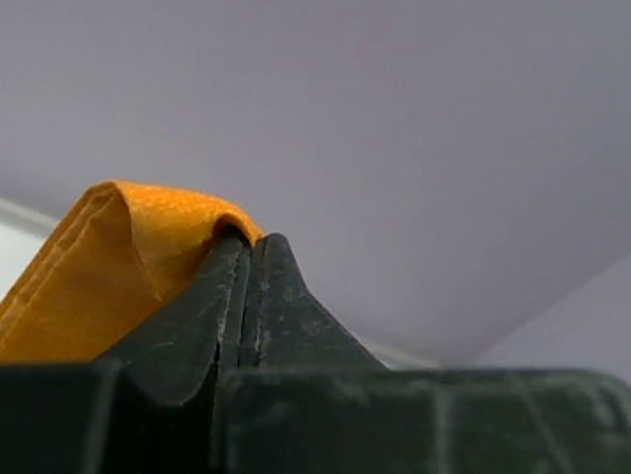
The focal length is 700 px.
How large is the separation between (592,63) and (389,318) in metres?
0.433

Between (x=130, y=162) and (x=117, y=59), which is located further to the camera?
(x=130, y=162)

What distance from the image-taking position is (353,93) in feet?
2.255

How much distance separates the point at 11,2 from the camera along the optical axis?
1.815 feet

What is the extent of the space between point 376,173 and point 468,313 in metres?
0.324

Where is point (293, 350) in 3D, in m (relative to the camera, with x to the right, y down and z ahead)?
(-0.003, 0.014, 0.087)

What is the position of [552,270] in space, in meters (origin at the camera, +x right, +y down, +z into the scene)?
(0.321, 0.044, 0.963)

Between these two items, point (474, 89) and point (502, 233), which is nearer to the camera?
point (474, 89)

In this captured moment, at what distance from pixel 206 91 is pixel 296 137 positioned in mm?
111

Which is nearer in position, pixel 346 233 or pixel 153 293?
pixel 153 293

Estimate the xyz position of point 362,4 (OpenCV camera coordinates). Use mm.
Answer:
(43, -211, 616)

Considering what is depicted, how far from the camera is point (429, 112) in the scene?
0.723 meters

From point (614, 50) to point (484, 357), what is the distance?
0.525 metres

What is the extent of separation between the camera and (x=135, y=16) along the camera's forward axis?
0.583 m

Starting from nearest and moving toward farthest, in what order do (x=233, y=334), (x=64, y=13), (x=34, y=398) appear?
(x=34, y=398), (x=233, y=334), (x=64, y=13)

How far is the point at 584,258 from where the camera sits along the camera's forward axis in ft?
3.137

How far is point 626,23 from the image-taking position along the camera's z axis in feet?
2.242

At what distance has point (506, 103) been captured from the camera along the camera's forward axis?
0.733 m

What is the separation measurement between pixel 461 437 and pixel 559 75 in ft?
2.455

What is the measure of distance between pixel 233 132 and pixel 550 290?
539 millimetres

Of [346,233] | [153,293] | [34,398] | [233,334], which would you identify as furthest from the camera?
[346,233]

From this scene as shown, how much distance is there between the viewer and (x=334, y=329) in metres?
0.095

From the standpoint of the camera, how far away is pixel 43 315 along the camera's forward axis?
5.72 inches
